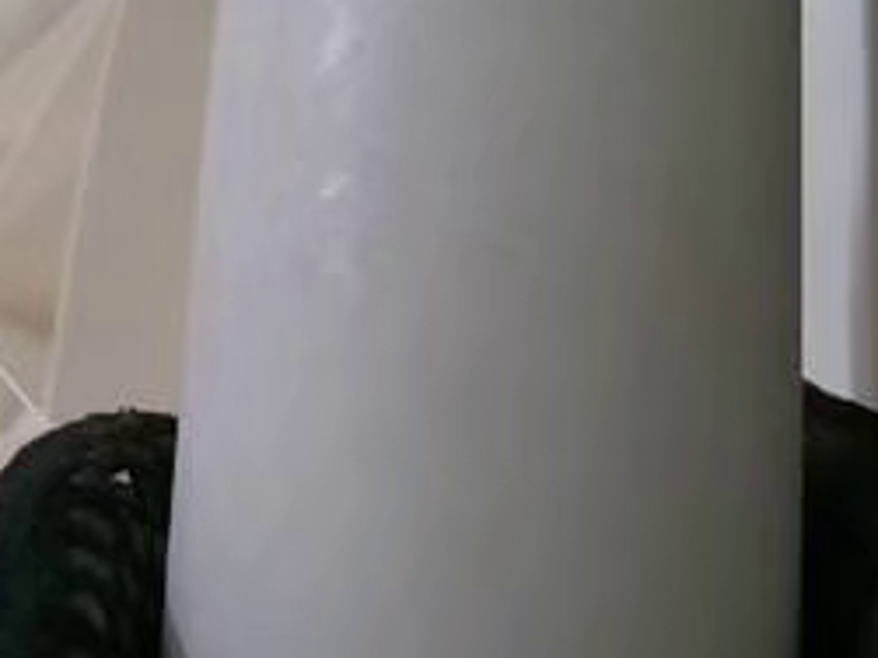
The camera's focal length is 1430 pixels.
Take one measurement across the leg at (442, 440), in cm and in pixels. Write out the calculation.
Real span ≈ 3.1 cm
Opposite edges: (184, 438), (799, 444)
Span in pixels = √((799 - 184)² + (444 - 438)²) = 615 px
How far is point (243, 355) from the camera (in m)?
0.07
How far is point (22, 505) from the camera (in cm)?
7.6
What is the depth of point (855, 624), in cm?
6.9
